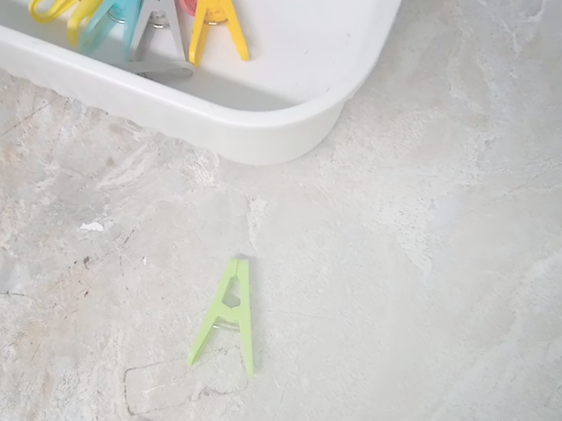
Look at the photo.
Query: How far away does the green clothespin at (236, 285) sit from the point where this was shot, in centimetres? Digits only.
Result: 22.0
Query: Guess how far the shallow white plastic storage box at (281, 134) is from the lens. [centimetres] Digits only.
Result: 18.8
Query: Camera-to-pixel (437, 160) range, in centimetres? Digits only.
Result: 24.7
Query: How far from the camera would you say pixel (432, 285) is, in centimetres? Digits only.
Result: 22.8
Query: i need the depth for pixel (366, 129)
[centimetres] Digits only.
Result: 25.0
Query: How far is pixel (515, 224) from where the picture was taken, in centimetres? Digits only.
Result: 23.9
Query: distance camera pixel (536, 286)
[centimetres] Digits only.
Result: 23.1
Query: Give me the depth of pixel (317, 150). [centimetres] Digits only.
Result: 24.6
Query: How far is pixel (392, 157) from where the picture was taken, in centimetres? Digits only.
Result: 24.6
